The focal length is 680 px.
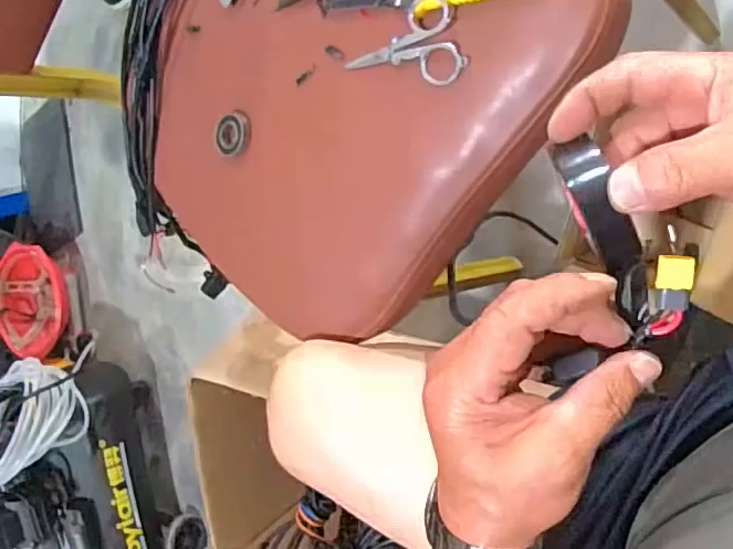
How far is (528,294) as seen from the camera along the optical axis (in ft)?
0.848

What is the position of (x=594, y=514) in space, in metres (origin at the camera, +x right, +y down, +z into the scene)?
(0.148, 0.162, 0.417)

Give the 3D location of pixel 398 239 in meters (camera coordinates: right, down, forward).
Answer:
(0.022, -0.024, 0.472)

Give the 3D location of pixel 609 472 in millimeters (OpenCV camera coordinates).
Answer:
(163, 136, 429)

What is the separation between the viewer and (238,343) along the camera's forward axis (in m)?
0.904

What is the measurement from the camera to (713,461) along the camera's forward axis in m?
0.319

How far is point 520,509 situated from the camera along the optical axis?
0.882 feet

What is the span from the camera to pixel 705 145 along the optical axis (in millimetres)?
238

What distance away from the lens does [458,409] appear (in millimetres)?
265

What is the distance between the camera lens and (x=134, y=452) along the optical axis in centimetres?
139.3

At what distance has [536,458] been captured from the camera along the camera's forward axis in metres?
0.260

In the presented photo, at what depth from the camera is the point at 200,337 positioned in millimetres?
1326
